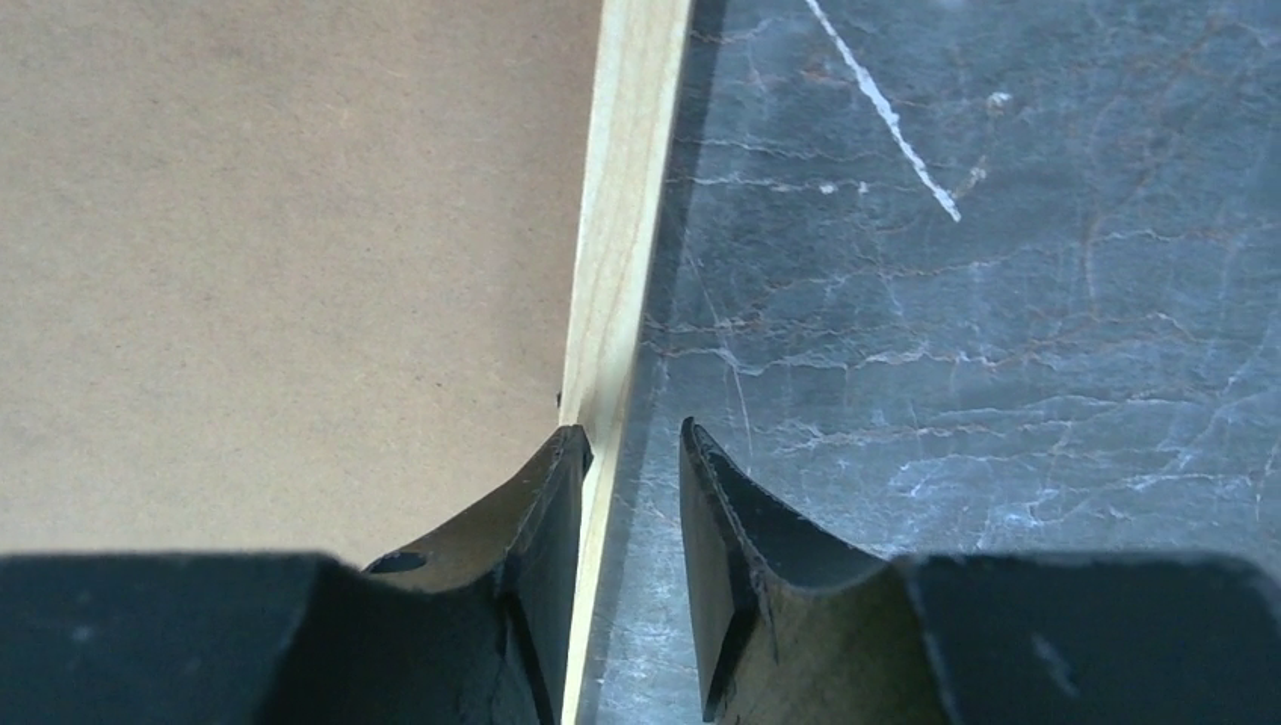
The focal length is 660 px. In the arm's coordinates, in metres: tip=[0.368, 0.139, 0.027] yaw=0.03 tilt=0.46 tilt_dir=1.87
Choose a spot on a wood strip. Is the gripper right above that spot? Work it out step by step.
Wood strip: pixel (615, 249)
Spot straight below the gripper: (640, 397)
Offset right in the image ~ -0.006 m
Offset up in the image ~ 0.039 m
Image right, in the arm's axes = (cos(yaw), sin(yaw)) = (cos(0.03), sin(0.03)) = (1.000, 0.030)
Image up, in the arm's axes = (-sin(yaw), cos(yaw)) = (-0.030, 1.000)
Move = offset right * image right + offset up * image up = -0.006 * (1.000, 0.030) + 0.039 * (-0.030, 1.000) = (-0.007, 0.039) m
Target = tip + move = (0.368, 0.139) + (-0.007, 0.039) = (0.361, 0.178) m
Length of the move = sqrt((-0.007)**2 + 0.039**2) = 0.040 m
Lined up (within 0.02 m)? 0.040 >= 0.02, so no
